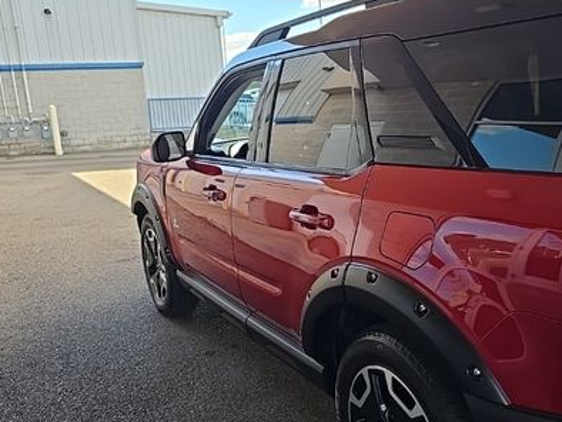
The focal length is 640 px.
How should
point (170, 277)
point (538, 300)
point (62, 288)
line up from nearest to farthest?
point (538, 300) < point (170, 277) < point (62, 288)

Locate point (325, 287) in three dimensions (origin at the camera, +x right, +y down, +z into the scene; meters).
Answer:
(0.17, 0.29, 2.39)

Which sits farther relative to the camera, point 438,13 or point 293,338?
point 293,338

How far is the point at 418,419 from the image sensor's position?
2017 millimetres

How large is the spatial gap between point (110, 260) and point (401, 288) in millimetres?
5344

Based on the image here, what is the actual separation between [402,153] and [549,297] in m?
0.77

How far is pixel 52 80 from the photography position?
20.0 m

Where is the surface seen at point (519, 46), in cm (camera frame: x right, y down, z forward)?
(67, -46, 175)

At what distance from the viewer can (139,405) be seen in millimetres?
3460

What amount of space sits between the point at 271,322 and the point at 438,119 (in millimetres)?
1462

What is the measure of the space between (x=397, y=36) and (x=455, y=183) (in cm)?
65

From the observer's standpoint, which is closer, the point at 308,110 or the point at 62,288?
the point at 308,110

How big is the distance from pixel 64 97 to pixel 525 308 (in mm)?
20369

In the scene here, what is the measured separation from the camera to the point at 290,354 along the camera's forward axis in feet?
9.37

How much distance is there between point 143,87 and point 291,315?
19455 mm

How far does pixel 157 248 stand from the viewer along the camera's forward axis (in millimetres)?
4812

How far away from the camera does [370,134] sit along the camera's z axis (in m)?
2.31

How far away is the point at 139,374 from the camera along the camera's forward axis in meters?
3.87

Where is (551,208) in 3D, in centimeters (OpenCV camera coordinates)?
(67, -1, 154)

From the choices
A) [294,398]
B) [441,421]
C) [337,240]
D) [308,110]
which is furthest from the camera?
[294,398]

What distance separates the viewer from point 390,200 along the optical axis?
2.07m

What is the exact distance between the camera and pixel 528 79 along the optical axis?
1.71 meters

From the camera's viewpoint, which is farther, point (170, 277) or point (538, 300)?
point (170, 277)
